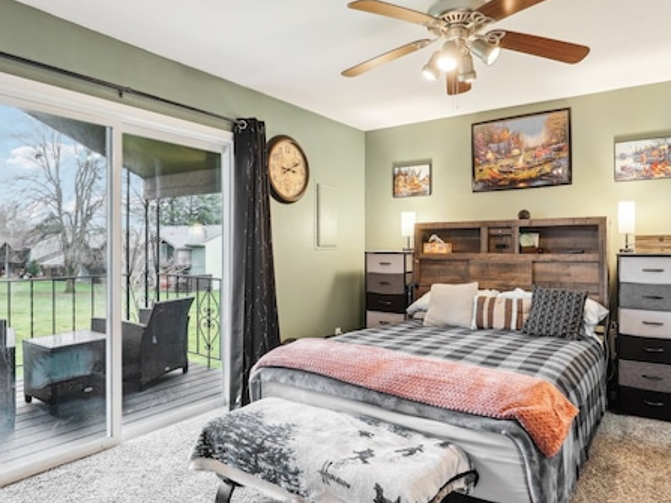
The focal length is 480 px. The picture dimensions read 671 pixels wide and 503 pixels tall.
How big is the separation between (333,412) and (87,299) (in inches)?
71.8

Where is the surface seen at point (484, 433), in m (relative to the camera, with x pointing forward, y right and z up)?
(1.99, 0.63, -0.76)

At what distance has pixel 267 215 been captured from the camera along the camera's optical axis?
3.91 meters

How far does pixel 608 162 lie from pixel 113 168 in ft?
12.6

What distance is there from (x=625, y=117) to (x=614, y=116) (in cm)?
8

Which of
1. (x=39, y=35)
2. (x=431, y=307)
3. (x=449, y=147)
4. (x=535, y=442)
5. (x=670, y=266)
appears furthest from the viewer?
(x=449, y=147)

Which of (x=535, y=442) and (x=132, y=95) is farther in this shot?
(x=132, y=95)

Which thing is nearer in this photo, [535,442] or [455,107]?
[535,442]

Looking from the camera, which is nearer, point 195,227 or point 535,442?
point 535,442

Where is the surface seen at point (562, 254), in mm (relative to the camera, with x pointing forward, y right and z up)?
(3966, 1919, -25)

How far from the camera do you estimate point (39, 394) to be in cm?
302

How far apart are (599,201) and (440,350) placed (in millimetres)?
2167

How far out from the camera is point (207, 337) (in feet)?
13.3

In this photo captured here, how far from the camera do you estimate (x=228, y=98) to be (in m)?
3.83

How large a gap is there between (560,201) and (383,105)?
5.99 ft

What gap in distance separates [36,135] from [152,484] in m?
2.11

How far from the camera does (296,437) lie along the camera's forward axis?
2.07 metres

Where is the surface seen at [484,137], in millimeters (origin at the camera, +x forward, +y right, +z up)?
(4561, 1442, 1102)

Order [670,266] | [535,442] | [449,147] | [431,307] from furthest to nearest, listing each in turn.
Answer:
[449,147], [431,307], [670,266], [535,442]

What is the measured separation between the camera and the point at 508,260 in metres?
4.18

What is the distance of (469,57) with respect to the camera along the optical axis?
2480 millimetres

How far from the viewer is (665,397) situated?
3.36 m

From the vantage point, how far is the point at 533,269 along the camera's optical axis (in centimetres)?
407
